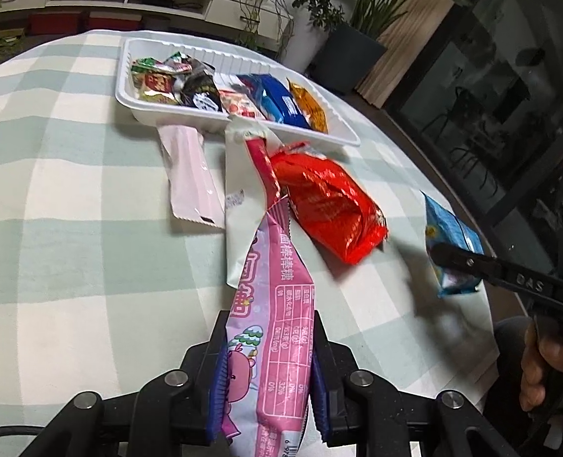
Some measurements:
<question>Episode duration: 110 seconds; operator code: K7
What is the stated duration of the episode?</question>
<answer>110 seconds</answer>
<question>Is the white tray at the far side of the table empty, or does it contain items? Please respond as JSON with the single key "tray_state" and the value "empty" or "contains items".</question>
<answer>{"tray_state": "contains items"}</answer>
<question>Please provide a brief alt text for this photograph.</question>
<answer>Black grippers handle colourful wrapped packets on a table with a checked cloth, near a white tray.</answer>
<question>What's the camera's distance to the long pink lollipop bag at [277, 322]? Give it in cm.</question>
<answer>9.8 cm</answer>
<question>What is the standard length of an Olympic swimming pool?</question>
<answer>An Olympic swimming pool is 50 metres long.</answer>
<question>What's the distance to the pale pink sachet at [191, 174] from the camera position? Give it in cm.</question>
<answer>22.1 cm</answer>
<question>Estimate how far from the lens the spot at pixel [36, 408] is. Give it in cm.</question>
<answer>8.7 cm</answer>
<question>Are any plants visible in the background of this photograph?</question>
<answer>Yes, there are.</answer>
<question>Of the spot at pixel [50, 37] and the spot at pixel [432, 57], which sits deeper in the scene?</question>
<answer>the spot at pixel [432, 57]</answer>
